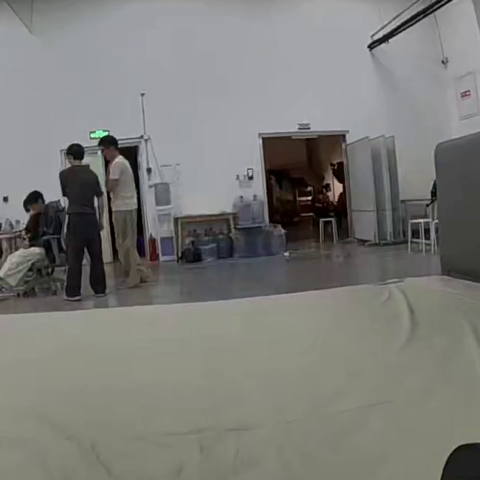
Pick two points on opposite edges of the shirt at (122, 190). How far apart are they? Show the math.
Actual size: about 63.2 cm
Endpoints: (117, 157), (125, 210)
Size in pixels = sqrt((125 - 117)^2 + (210 - 157)^2) = 54 px
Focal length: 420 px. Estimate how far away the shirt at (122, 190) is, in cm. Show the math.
Depth = focal length * actual size / size in pixels = 420 * 63.2 / 54 = 491.6 cm
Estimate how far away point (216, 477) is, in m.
0.46
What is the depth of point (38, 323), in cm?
131.2
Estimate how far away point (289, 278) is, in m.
4.70
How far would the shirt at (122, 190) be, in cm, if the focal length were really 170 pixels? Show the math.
Depth = focal length * actual size / size in pixels = 170 * 63.2 / 54 = 199.0 cm
